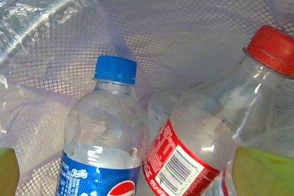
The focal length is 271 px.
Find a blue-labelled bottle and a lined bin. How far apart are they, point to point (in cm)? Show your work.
Blue-labelled bottle: pixel (103, 170), depth ≈ 16.9 cm
Lined bin: pixel (38, 18), depth ≈ 16.0 cm
Gap across the image ≈ 10.2 cm
Depth gap = 16.9 - 16.0 = 0.9 cm
Total distance = √(gap across the image² + depth gap²) = √(10.2² + 0.9²) = 10.2 cm
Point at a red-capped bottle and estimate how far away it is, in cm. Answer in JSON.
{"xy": [208, 142], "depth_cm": 16.3}
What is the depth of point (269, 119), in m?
0.16
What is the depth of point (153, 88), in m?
0.27
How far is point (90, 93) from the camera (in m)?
0.20
